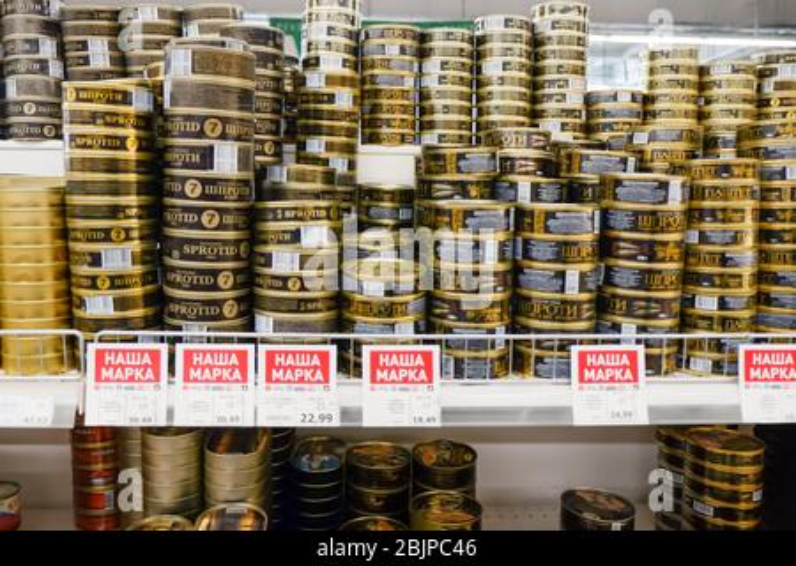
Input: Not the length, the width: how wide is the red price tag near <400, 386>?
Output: The span of the red price tag near <400, 386> from edge to edge is 8.6 centimeters.
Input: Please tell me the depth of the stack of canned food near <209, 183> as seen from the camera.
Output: The stack of canned food near <209, 183> is at a depth of 120.6 centimeters.
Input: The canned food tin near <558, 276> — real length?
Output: The actual length of the canned food tin near <558, 276> is close to 9.2 centimeters.
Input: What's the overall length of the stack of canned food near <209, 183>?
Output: The overall length of the stack of canned food near <209, 183> works out to 32.8 centimeters.
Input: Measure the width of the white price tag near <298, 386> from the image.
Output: For the white price tag near <298, 386>, the width is 9.7 centimeters.
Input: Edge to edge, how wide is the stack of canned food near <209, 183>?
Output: The breadth of the stack of canned food near <209, 183> is about 10.0 centimeters.
